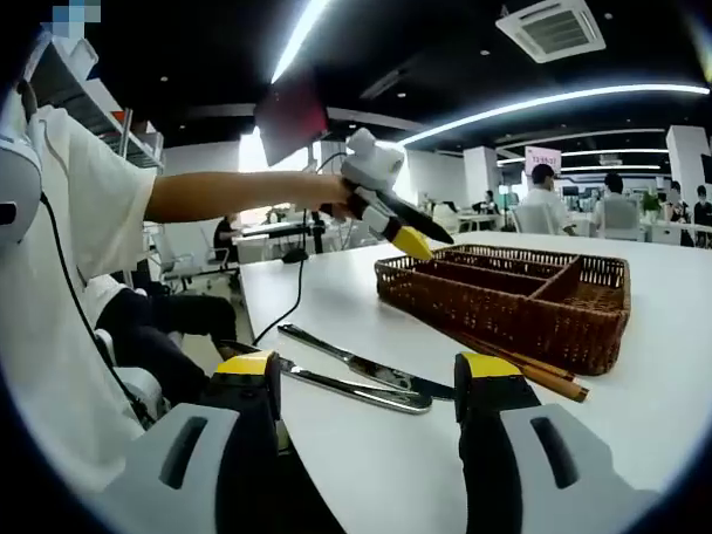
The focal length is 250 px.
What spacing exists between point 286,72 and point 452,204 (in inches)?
124.36

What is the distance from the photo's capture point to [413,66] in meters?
2.364

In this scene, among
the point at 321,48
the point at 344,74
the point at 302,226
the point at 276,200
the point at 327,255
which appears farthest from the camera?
the point at 344,74

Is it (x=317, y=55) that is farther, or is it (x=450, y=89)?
(x=450, y=89)

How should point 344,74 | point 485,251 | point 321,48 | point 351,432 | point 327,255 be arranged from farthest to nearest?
point 344,74 → point 321,48 → point 327,255 → point 485,251 → point 351,432

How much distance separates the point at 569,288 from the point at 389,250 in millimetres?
629

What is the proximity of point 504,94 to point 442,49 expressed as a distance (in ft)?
4.502

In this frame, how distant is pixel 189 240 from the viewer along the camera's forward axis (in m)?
3.138

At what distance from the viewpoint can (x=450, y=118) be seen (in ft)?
12.309

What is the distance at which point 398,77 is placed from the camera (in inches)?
105.47

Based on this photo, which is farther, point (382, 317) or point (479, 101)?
point (479, 101)

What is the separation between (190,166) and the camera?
3.422m

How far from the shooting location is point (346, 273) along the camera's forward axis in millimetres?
556

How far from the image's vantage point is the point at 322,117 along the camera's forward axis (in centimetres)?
71.5

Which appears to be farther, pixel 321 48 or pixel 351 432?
pixel 321 48

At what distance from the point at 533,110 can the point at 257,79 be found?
4378 millimetres

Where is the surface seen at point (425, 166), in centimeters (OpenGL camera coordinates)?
(152.7, 218.4, -497.8)

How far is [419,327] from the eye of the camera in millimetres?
268

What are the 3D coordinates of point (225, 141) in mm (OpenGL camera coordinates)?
(-2390, 2223, -3616)

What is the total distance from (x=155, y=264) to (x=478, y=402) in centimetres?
356.3

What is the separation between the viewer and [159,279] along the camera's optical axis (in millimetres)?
2427

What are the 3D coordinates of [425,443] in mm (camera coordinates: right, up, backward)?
(39, -103, -113)

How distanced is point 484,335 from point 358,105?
4329 millimetres
